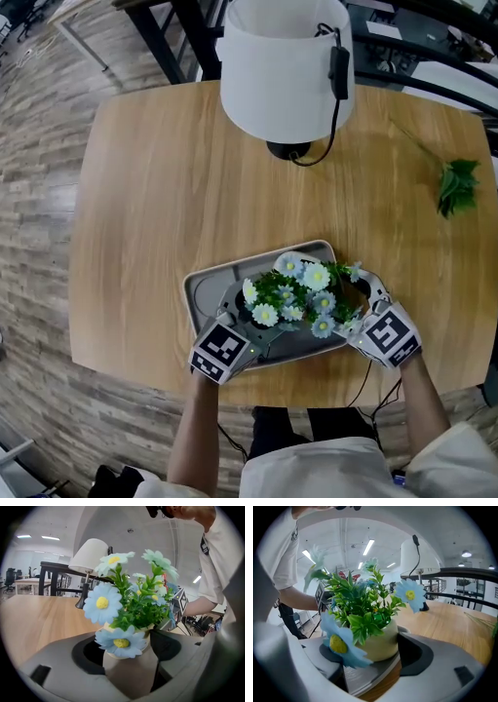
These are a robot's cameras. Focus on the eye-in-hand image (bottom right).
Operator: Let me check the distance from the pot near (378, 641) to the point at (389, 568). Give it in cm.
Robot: Approx. 594 cm
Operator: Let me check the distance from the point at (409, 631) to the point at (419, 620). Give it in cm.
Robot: Approx. 12 cm
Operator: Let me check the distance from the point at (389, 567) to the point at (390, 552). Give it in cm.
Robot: Approx. 141 cm
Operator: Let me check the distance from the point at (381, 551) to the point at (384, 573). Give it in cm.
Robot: Approx. 212 cm
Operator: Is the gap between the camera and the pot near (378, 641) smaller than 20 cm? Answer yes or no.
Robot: Yes
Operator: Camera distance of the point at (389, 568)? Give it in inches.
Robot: Approx. 190 in
